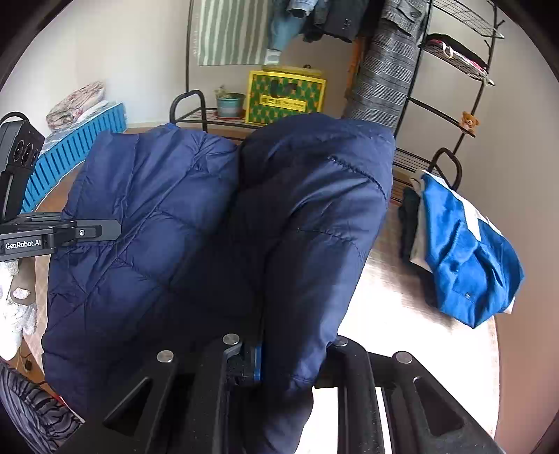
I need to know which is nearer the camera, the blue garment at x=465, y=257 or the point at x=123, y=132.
The blue garment at x=465, y=257.
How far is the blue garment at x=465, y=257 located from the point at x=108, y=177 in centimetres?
42.0cm.
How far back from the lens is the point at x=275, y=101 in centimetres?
82.4cm.
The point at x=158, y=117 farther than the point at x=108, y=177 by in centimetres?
132.9cm.
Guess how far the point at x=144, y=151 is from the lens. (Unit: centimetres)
17.2cm.
